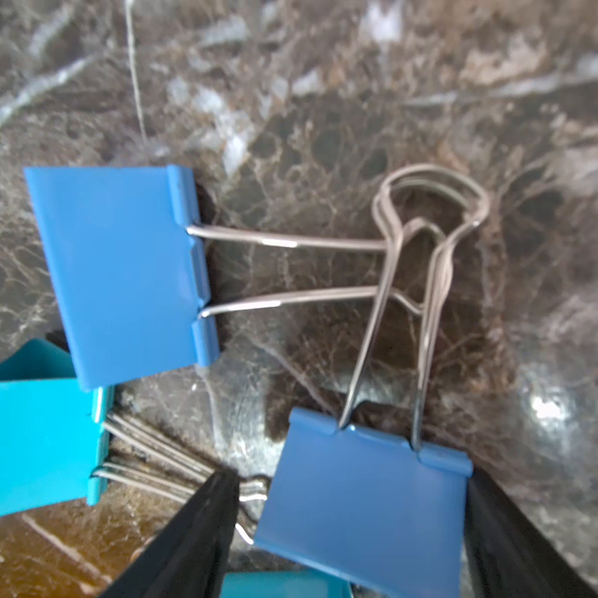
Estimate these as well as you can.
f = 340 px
With the gripper as reference, the blue clip near x=125, y=258 sits to the left.
The gripper, to aim squarely at the blue clip near x=125, y=258, must move in the image up.
The axial distance from the jaws to the blue clip near x=125, y=258 is 15 mm.
